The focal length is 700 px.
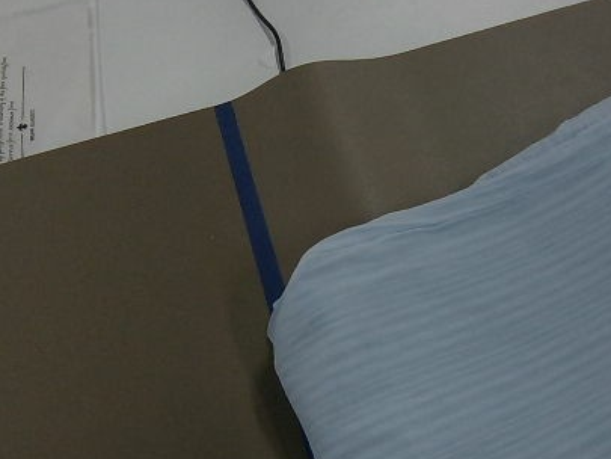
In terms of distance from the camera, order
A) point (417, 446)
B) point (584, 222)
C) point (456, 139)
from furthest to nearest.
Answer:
point (456, 139) > point (584, 222) > point (417, 446)

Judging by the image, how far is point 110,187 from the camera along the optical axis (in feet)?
1.215

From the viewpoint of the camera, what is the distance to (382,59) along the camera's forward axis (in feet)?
1.300

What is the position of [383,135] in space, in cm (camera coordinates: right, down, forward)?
(4.1, -4.9, 36.9)

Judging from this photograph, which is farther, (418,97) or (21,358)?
(418,97)

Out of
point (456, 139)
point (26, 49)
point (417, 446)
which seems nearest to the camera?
point (417, 446)

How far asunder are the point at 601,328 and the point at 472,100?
0.139 metres

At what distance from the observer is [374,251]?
0.315 m

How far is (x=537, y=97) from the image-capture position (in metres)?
0.371

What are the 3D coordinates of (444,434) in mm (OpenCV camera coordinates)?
(57, 83, 284)

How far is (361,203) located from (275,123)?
7.0cm

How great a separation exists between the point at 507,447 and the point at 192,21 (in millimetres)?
436

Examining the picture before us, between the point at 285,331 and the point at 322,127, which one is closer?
the point at 285,331

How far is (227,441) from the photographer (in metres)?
0.294

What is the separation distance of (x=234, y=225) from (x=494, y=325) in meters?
0.133

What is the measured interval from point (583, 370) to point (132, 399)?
7.62 inches

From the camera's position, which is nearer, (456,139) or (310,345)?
(310,345)

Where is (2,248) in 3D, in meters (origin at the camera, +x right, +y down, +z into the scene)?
(-0.154, 0.010, 0.358)

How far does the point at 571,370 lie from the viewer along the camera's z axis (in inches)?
11.52

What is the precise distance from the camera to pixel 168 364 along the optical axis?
1.032ft

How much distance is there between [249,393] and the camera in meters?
0.304

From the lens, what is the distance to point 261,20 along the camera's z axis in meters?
0.576
